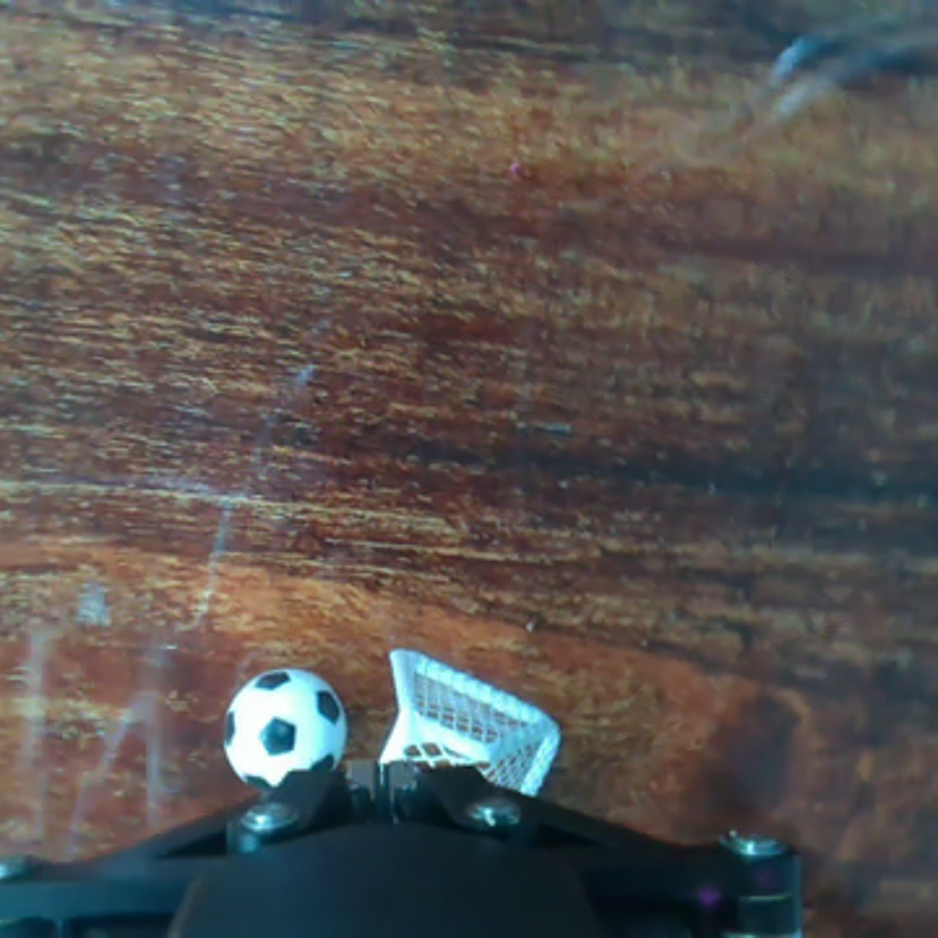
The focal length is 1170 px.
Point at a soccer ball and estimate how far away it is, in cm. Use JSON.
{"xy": [282, 728], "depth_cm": 33.2}
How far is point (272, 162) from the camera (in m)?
0.349
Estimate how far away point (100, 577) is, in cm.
35.8
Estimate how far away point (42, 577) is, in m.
0.357
